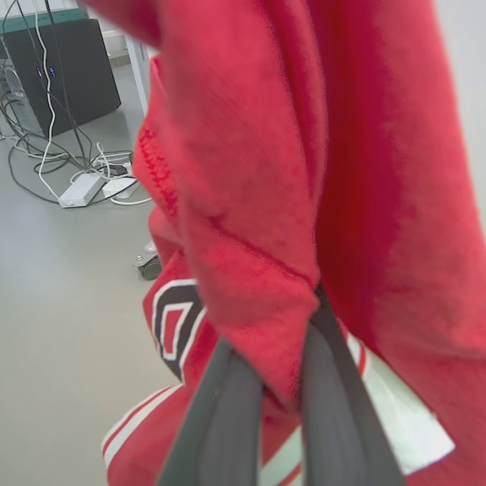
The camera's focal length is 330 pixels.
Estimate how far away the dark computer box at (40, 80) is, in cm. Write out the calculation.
Real size ≈ 53.7 cm
Opposite edges: (0, 91), (109, 63)
Size in pixels = √((109 − 0)² + (91 − 63)²) = 113 px
Distance = focal length × real size / size in pixels = 330 × 53.7 / 113 = 156.8 cm
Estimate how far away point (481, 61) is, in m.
0.43
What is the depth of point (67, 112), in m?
1.59
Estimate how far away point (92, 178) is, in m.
1.22
